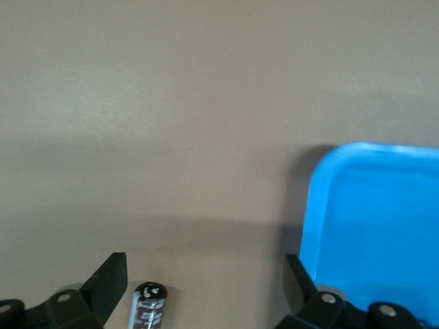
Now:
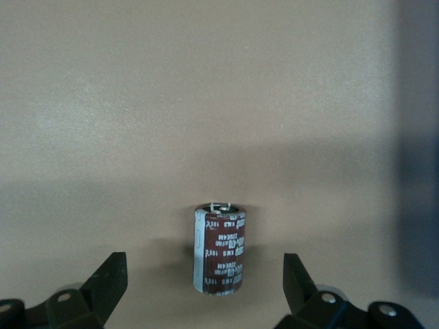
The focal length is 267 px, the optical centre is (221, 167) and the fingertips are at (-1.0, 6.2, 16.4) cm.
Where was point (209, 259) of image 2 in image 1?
[136, 325]
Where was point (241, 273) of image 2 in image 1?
out of view
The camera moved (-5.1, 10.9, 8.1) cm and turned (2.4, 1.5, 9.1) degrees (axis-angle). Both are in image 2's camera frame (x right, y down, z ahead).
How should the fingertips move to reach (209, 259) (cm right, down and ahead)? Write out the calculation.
Match in image 1: (136, 325)
Lens distortion: small
Without the rotation = (136, 325) rotated by (-2.4, -1.5, -9.1) degrees = (154, 354)
Disparity in y = 354 - 259 = 95 px
Pixels from centre = 354 - 167 = 187 px
Depth = (focal length * move down - pixels from centre * move ahead) / disparity = (267 * 10.9 - 187 * 8.1) / 95 = (2910.3 - 1514.7) / 95 = 1395.6 / 95 = 14.7 cm
Right of the camera = (x - centre x) * depth / focal length = (209 - 221) * 14.7 / 267 = -0.7 cm
Down from the camera = (y - centre y) * depth / focal length = (259 - 167) * 14.7 / 267 = 5.1 cm
From the fingertips = (right, down, depth) - fingertips = (-0.7, 5.1, 14.7) - (-1.0, 6.2, 16.4) = (0.3, -1.1, -1.7) cm
Between the fingers? maybe
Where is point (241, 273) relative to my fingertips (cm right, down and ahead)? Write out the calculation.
Match in image 1: out of view, so can't triangulate
Depth ≈ 15.1 cm
Right of the camera = (x - centre x) * depth / focal length = (241 - 221) * 15.1 / 267 = 1.1 cm
Down from the camera = (y - centre y) * depth / focal length = (273 - 167) * 15.1 / 267 = 6.0 cm
From the fingertips = (right, down, depth) - fingertips = (1.1, 6.0, 15.1) - (-1.0, 6.2, 16.4) = (2.1, -0.2, -1.3) cm
Between the fingers? maybe
